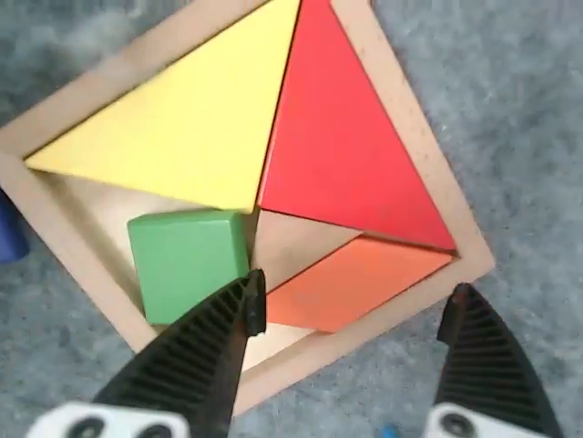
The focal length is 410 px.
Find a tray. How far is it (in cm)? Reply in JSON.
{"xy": [425, 155], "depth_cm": 13.1}
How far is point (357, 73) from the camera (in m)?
0.122
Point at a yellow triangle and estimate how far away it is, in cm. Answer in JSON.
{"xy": [183, 137], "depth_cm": 12.3}
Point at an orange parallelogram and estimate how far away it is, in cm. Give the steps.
Position in the image: (356, 278)
Endpoints: (336, 250), (372, 309)
Span in pixels = √((372 − 336)² + (309 − 250)²) = 69 px
Actual span ≈ 2.5 cm
Distance from the camera = focal length × actual span ÷ span in pixels = 410 × 2.5 ÷ 69 = 14.9 cm
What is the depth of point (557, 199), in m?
0.147
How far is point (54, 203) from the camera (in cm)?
12.6
